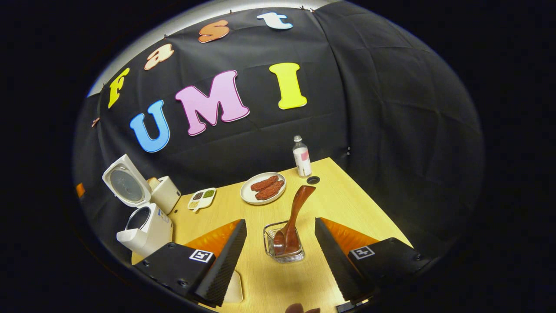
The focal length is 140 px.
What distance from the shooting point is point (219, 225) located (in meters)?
0.437

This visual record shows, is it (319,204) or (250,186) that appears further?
(250,186)

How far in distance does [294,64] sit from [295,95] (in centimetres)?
22.2

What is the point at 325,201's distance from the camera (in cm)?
42.8

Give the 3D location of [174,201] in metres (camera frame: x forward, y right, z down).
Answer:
(0.620, -0.615, 0.277)

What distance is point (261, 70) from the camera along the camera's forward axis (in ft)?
1.945

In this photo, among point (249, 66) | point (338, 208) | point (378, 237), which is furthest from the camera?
point (249, 66)

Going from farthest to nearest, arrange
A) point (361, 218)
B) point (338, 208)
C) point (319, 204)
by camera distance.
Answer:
point (319, 204)
point (338, 208)
point (361, 218)

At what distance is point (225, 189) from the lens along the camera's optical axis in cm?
66.9

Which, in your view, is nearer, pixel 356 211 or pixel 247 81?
pixel 356 211

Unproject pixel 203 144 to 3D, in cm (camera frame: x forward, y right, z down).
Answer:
(69.8, -41.4, -9.3)

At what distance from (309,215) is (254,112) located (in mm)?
596

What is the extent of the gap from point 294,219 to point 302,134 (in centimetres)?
60.9

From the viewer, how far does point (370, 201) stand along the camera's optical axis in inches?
14.01

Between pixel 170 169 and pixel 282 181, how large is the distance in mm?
719

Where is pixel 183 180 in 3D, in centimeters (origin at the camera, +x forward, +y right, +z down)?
(75.3, -61.7, 15.5)

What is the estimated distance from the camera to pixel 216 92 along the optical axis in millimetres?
594

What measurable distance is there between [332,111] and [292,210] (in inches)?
28.70

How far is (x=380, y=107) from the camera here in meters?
0.542

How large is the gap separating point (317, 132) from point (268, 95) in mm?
375

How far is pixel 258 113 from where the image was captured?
0.690m

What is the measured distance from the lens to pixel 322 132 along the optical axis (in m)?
0.802
